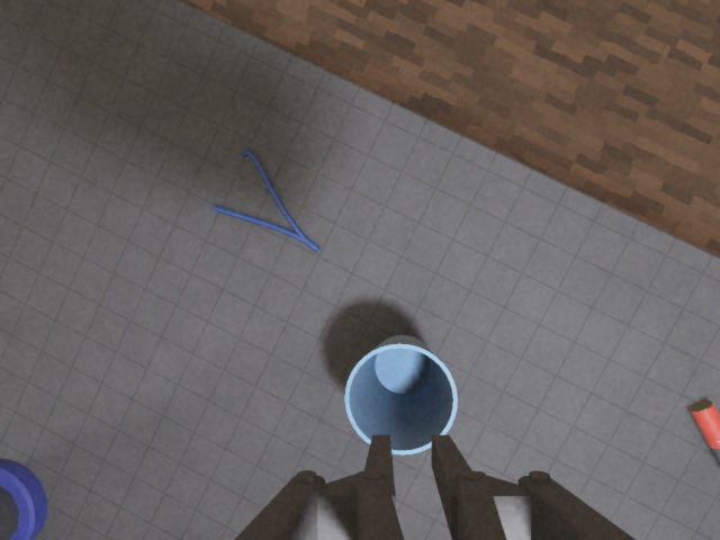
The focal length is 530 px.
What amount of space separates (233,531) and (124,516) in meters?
0.106

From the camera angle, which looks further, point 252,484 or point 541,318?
point 252,484

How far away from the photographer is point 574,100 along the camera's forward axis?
125.1 cm

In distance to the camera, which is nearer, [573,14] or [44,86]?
[44,86]

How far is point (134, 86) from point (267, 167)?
14.2 cm

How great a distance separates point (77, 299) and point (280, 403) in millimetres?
213

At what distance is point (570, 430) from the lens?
1.510 feet

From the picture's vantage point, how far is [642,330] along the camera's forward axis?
45.1 cm

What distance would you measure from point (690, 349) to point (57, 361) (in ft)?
1.851

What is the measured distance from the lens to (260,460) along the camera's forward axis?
487mm

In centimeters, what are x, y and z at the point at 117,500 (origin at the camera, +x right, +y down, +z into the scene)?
(-22.8, 21.7, 50.2)

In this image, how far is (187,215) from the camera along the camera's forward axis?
48.2cm

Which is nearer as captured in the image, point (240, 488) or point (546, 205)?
point (546, 205)

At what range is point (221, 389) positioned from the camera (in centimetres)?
48.7

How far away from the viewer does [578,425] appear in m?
0.459

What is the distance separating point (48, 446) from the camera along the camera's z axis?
50.6 cm

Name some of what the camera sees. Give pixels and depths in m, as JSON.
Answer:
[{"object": "cup", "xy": [402, 395], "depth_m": 0.464}]

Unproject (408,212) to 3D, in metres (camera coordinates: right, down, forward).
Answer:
(0.043, -0.050, 0.464)
